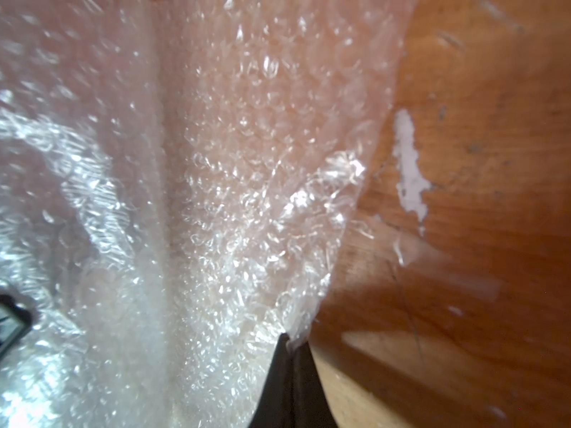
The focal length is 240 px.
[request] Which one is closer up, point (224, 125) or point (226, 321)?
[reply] Point (224, 125).
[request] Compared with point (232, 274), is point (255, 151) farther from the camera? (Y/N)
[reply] N.
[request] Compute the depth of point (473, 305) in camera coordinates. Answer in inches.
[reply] 2.5 inches.
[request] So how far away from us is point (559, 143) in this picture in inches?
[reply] 1.9 inches.
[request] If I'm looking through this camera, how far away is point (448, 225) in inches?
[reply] 2.5 inches.
